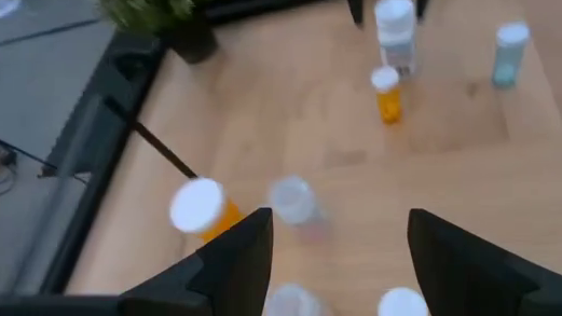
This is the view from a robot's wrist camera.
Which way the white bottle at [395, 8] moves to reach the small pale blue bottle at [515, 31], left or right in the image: right.
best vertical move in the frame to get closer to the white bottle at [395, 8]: up
